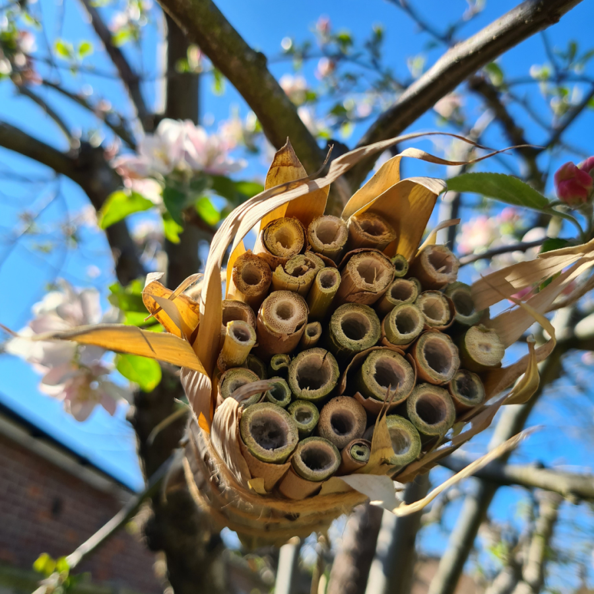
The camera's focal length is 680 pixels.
Ranking the green leaf at pixel (499, 189) and the bamboo tube at pixel (280, 323) by distance from the camera, which comes out farther?
the green leaf
How far should the jaws open to grab the cut reed stem at pixel (385, 376) (mm)?
around 15 mm
Determine the physical width of the bamboo tube at pixel (280, 323). In mm, please.
around 12 mm
Find the depth of the cut reed stem at pixel (385, 376). In mm, please.
around 182 mm
